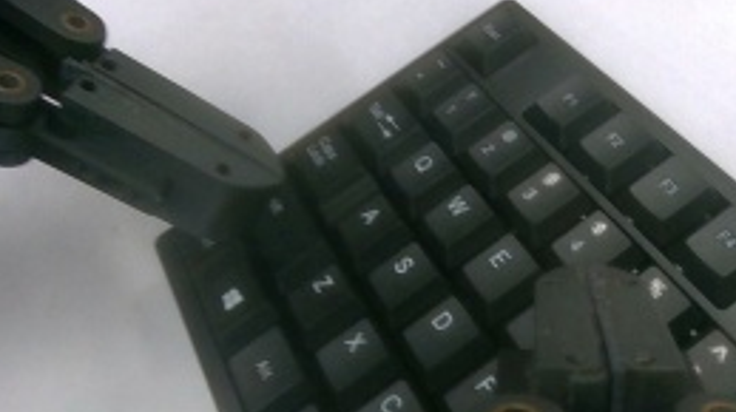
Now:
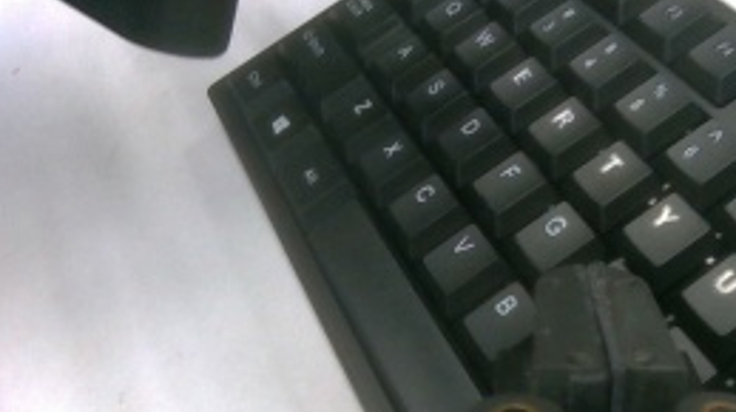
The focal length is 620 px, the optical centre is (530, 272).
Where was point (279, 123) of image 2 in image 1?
[231, 297]
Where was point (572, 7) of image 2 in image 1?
[555, 171]
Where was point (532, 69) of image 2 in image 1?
[512, 249]
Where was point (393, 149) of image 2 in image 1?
[357, 340]
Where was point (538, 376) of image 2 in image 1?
on the gripper
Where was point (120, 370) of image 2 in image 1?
out of view
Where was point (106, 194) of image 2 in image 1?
[41, 355]
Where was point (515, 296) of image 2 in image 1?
out of view
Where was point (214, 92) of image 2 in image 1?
[161, 245]
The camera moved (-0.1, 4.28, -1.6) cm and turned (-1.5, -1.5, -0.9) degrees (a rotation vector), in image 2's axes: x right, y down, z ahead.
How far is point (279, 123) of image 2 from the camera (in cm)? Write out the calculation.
In image 1: (231, 297)
Lens distortion: small
Without the rotation = (231, 297) rotated by (1.5, 1.5, 0.9) degrees = (251, 276)
Disparity in y = 276 - 123 = 153 px
Pixels from centre = 276 - 272 = 4 px
Depth = (focal length * move down - pixels from centre * move ahead) / disparity = (620 * 4.28 - 4 * (-1.6)) / 153 = (2653.6 - (-6.4)) / 153 = 2660 / 153 = 17.4 cm
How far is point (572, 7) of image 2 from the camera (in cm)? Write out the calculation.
In image 1: (555, 171)
Lens distortion: small
Without the rotation = (555, 171) rotated by (1.5, 1.5, 0.9) degrees = (573, 155)
Disparity in y = 155 - 7 = 148 px
Pixels from centre = 155 - 272 = -117 px
Depth = (focal length * move down - pixels from centre * move ahead) / disparity = (620 * 4.28 - (-117) * (-1.6)) / 148 = (2653.6 - 187.2) / 148 = 2466.4 / 148 = 16.7 cm
